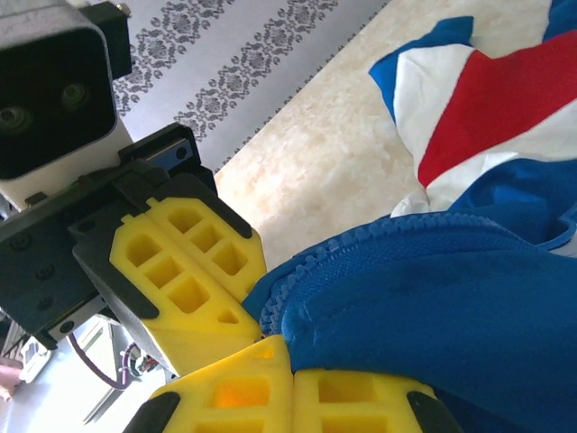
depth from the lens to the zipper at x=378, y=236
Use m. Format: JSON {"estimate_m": 0.082}
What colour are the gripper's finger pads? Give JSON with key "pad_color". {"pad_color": "yellow"}
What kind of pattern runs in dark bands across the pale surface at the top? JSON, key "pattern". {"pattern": "ornate floral damask"}
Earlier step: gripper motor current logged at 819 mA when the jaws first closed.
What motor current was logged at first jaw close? 819 mA
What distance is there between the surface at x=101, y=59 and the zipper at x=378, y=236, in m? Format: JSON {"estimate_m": 0.094}
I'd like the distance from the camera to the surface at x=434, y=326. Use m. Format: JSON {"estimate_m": 0.068}
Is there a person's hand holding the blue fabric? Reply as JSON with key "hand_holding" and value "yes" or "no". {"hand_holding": "no"}
